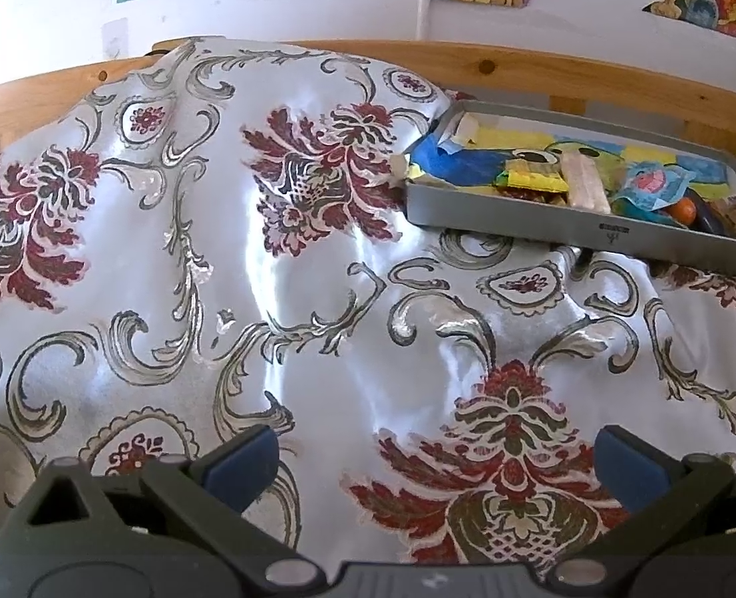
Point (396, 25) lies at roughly 24.1 in from the camera.
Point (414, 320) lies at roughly 12.1 in from the camera.
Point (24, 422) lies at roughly 8.2 in from the camera.
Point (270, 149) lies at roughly 15.5 in from the camera.
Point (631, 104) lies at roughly 20.5 in from the camera.
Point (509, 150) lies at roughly 20.4 in from the camera.
